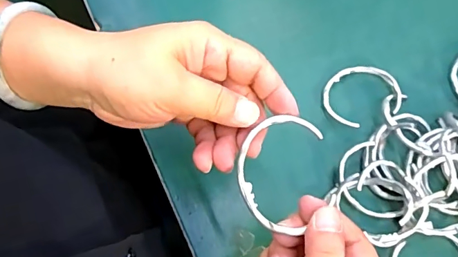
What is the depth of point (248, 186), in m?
0.240
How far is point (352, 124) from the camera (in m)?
0.361
